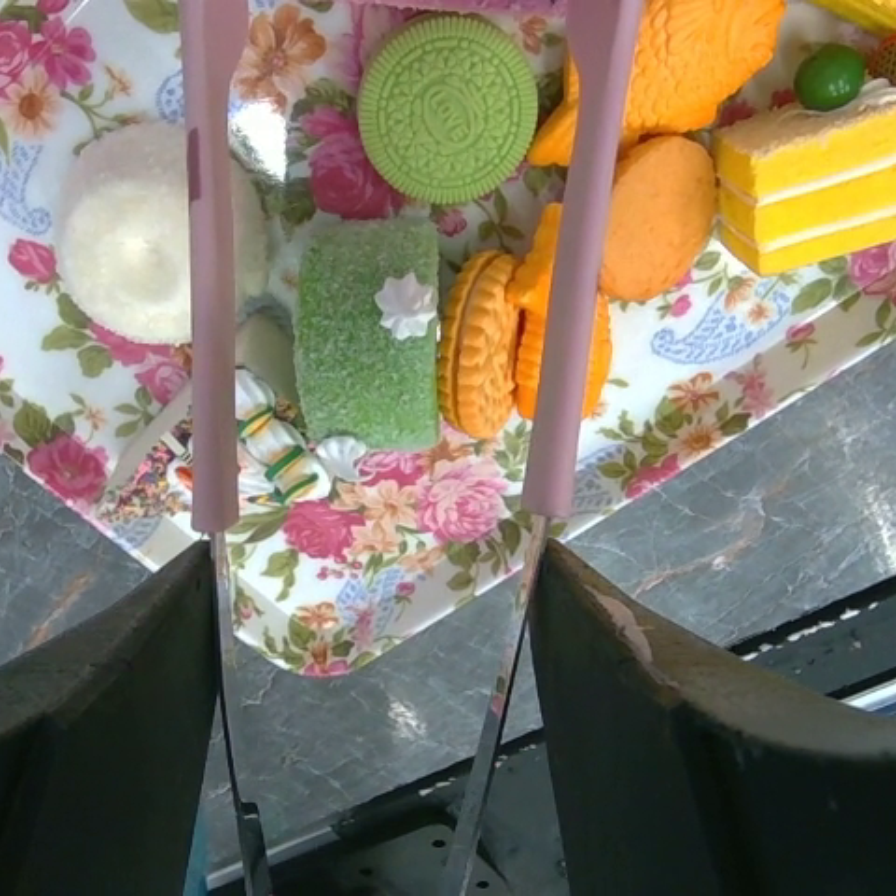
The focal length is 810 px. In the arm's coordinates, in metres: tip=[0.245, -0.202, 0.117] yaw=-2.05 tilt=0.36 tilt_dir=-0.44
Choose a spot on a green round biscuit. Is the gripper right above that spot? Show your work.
Green round biscuit: at (445, 107)
Spot straight below the gripper: (379, 415)
Error right in the picture ≈ 0.016 m
Error up in the picture ≈ 0.066 m
Picture right, in the arm's axes = (cos(yaw), sin(yaw)) = (cos(-2.05), sin(-2.05)) = (-0.461, -0.887)
Picture up, in the arm's axes = (-sin(yaw), cos(yaw)) = (0.887, -0.461)
Move = error right × picture right + error up × picture up = 0.016 × (-0.461, -0.887) + 0.066 × (0.887, -0.461) = (0.051, -0.045) m
Target = tip + move = (0.245, -0.202) + (0.051, -0.045) = (0.296, -0.247) m
Distance to move = √(0.051² + (-0.045)²) = 0.068 m
Lined up (within 0.02 m)? 0.068 ≥ 0.02, so no
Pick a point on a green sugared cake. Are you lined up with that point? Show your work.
Green sugared cake: at (366, 331)
Spot straight below the gripper: (379, 415)
Error right in the picture ≈ -0.003 m
Error up in the picture ≈ 0.021 m
Picture right, in the arm's axes = (cos(yaw), sin(yaw)) = (cos(-2.05), sin(-2.05)) = (-0.461, -0.887)
Picture up, in the arm's axes = (-sin(yaw), cos(yaw)) = (0.887, -0.461)
Move = error right × picture right + error up × picture up = -0.003 × (-0.461, -0.887) + 0.021 × (0.887, -0.461) = (0.020, -0.007) m
Target = tip + move = (0.245, -0.202) + (0.020, -0.007) = (0.265, -0.209) m
Distance to move = √(0.020² + (-0.007)²) = 0.021 m
Lined up (within 0.02 m)? 0.021 ≥ 0.02, so no
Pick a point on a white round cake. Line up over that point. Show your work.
White round cake: at (133, 230)
Spot straight below the gripper: (379, 415)
Error right in the picture ≈ -0.058 m
Error up in the picture ≈ 0.041 m
Picture right, in the arm's axes = (cos(yaw), sin(yaw)) = (cos(-2.05), sin(-2.05)) = (-0.461, -0.887)
Picture up, in the arm's axes = (-sin(yaw), cos(yaw)) = (0.887, -0.461)
Move = error right × picture right + error up × picture up = -0.058 × (-0.461, -0.887) + 0.041 × (0.887, -0.461) = (0.063, 0.033) m
Target = tip + move = (0.245, -0.202) + (0.063, 0.033) = (0.308, -0.169) m
Distance to move = √(0.063² + 0.033²) = 0.071 m
Lined up to begin with (within 0.02 m)? 0.071 ≥ 0.02, so no
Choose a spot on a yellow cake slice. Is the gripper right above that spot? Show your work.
Yellow cake slice: at (880, 150)
Spot straight below the gripper: (379, 415)
Error right in the picture ≈ 0.115 m
Error up in the picture ≈ 0.059 m
Picture right, in the arm's axes = (cos(yaw), sin(yaw)) = (cos(-2.05), sin(-2.05)) = (-0.461, -0.887)
Picture up, in the arm's axes = (-sin(yaw), cos(yaw)) = (0.887, -0.461)
Move = error right × picture right + error up × picture up = 0.115 × (-0.461, -0.887) + 0.059 × (0.887, -0.461) = (-0.001, -0.129) m
Target = tip + move = (0.245, -0.202) + (-0.001, -0.129) = (0.244, -0.331) m
Distance to move = √((-0.001)² + (-0.129)²) = 0.129 m
Lined up (within 0.02 m)? 0.129 ≥ 0.02, so no
